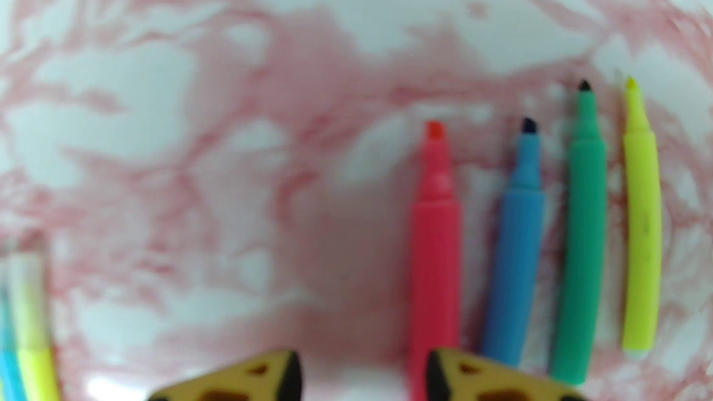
Question: To crop away whatever lies beyond the yellow pen located at (642,162), on the side opposite the pink pen located at (436,233), which edge of the image would you trim, right or left?
Answer: right

Question: For the pink pen located at (436,233) to have a smaller x coordinate than the yellow pen located at (642,162), which way must the x-axis increase across the image: right or left?
Answer: right

